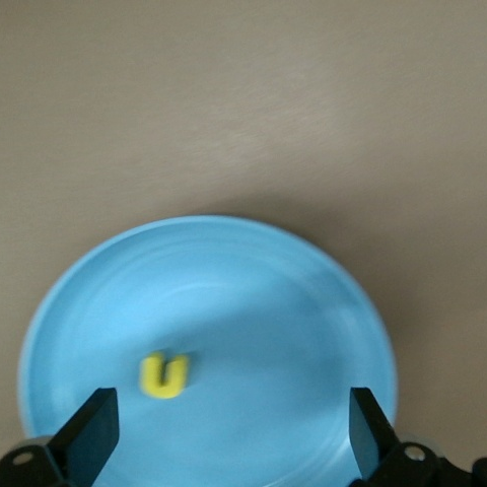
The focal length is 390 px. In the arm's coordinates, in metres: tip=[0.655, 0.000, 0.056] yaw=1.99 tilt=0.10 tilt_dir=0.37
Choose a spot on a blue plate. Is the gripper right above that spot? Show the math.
Blue plate: pixel (278, 332)
Going straight down, the gripper lands at: (241, 341)
Error right in the image: about 0.020 m
Error up in the image: about 0.005 m
Image right, in the arm's axes = (cos(yaw), sin(yaw)) = (cos(1.99), sin(1.99)) = (-0.407, 0.913)
Image up, in the arm's axes = (-sin(yaw), cos(yaw)) = (-0.913, -0.407)
Move = error right * image right + error up * image up = 0.020 * (-0.407, 0.913) + 0.005 * (-0.913, -0.407) = (-0.013, 0.016) m
Goal = tip + move = (0.655, 0.000) + (-0.013, 0.016) = (0.642, 0.016) m
Distance to move = sqrt((-0.013)^2 + 0.016^2) = 0.021 m
Lined up (within 0.02 m)? 0.021 >= 0.02, so no
